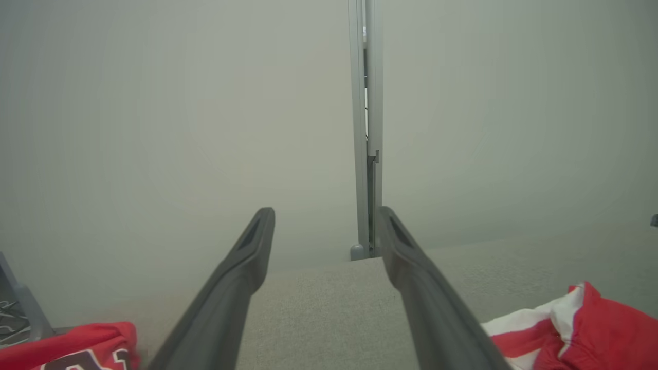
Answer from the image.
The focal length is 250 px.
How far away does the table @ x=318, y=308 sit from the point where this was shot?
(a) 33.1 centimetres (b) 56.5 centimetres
(a) 33.1 centimetres
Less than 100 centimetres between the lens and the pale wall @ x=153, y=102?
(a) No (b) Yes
(b) Yes
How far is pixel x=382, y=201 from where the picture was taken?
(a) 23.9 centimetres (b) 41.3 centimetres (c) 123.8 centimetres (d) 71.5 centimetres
(d) 71.5 centimetres
